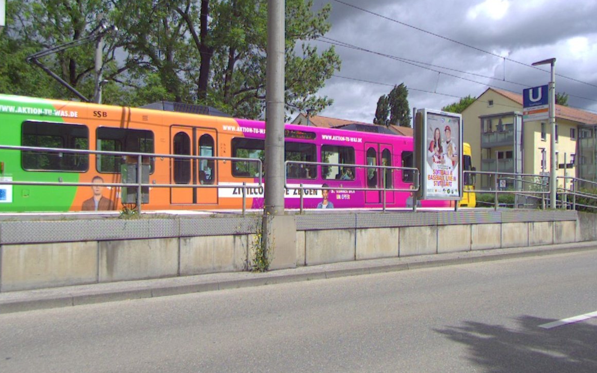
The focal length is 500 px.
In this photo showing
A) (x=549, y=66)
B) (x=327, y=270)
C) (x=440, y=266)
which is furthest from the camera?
(x=549, y=66)

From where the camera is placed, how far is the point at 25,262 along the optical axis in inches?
235

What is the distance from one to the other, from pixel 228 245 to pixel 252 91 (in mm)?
18921

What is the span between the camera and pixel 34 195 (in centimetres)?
1096

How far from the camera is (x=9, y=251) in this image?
592cm

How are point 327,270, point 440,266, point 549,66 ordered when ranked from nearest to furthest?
1. point 327,270
2. point 440,266
3. point 549,66

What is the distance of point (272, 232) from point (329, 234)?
4.39 feet

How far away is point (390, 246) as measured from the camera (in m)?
10.2

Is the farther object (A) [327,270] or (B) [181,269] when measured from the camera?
(A) [327,270]

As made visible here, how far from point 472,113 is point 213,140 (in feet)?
151

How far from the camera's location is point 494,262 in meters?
10.4

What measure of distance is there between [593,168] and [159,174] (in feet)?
177

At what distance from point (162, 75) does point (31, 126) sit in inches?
280

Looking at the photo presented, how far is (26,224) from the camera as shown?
6.01 metres

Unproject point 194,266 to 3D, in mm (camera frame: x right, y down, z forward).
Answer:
(-1580, 1168, 7506)

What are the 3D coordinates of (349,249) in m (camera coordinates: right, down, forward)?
(0.92, 1.13, 9.55)

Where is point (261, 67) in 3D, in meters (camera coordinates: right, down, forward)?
(-0.62, -1.87, 8.23)

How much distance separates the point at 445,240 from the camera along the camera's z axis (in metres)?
11.3

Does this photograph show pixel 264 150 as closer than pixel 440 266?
Yes

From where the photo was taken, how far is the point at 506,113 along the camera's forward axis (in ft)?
171

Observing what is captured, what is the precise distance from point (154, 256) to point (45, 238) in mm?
1532

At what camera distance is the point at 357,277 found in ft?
27.1

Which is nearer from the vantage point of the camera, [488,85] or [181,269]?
[181,269]
